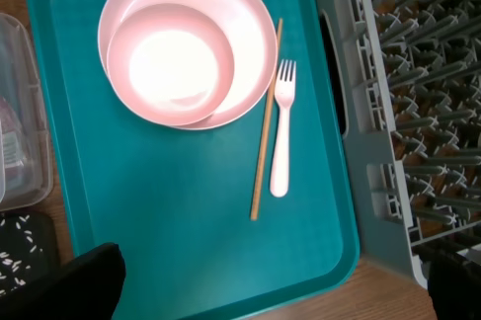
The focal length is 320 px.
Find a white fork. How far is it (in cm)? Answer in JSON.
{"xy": [286, 75], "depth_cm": 38.3}
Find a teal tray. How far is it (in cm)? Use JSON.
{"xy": [220, 268], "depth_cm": 35.9}
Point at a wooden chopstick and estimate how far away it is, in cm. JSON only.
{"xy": [280, 29], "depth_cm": 38.7}
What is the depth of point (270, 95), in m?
0.377
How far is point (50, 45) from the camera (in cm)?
32.3
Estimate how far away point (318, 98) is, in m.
0.395
